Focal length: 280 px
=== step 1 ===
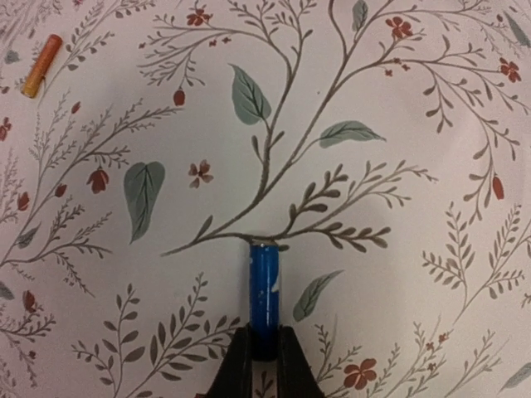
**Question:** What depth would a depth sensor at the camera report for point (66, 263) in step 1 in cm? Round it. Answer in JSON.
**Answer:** {"result_cm": 11}

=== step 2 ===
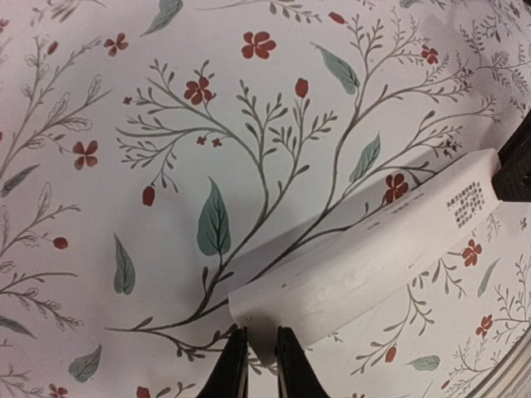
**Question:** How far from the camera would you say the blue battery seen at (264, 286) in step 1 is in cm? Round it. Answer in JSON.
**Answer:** {"result_cm": 9}

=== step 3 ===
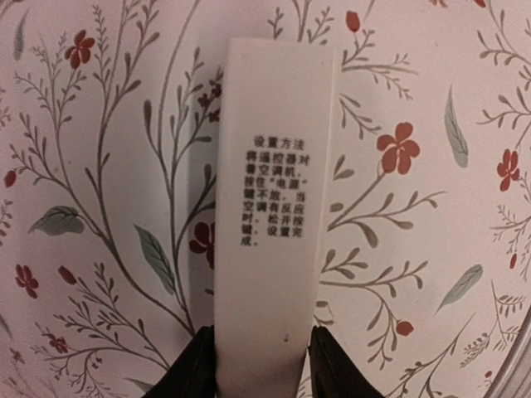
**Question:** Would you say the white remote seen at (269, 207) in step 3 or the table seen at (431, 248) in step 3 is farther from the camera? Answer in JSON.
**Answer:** {"result": "table"}

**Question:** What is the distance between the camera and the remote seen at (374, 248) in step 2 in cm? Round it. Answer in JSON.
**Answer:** {"result_cm": 10}

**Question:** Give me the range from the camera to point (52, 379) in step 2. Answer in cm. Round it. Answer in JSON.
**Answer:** {"result_cm": 10}

